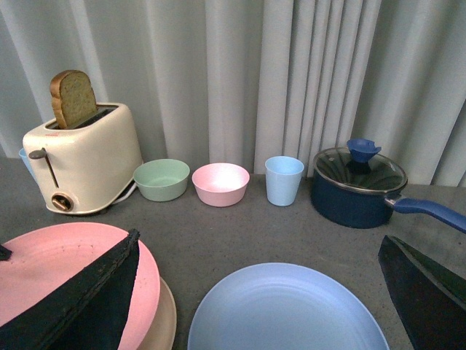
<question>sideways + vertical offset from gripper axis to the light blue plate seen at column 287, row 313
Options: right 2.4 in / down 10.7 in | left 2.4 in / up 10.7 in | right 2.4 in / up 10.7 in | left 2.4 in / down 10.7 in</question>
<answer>right 2.4 in / down 10.7 in</answer>
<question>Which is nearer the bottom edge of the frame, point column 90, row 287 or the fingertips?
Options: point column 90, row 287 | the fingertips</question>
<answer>point column 90, row 287</answer>
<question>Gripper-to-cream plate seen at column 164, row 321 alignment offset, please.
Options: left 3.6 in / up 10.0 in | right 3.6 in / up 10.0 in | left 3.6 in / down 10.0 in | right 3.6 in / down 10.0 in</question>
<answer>left 3.6 in / down 10.0 in</answer>
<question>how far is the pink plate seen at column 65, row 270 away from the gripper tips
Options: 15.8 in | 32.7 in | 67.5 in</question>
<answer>15.8 in</answer>
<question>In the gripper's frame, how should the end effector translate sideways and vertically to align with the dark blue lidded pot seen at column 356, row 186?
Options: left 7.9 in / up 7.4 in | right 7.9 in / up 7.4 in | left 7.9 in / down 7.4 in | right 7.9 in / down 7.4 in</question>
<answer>right 7.9 in / down 7.4 in</answer>
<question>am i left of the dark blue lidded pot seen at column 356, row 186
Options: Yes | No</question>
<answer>Yes</answer>
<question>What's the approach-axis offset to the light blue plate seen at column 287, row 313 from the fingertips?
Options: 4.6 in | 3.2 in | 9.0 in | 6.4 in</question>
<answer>6.4 in</answer>
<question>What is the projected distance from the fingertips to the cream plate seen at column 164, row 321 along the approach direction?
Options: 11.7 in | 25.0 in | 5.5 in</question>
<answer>5.5 in</answer>
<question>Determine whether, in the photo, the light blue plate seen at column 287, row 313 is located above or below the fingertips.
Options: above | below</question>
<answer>below</answer>
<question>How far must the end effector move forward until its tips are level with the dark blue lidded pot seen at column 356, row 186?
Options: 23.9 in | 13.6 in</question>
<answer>13.6 in</answer>
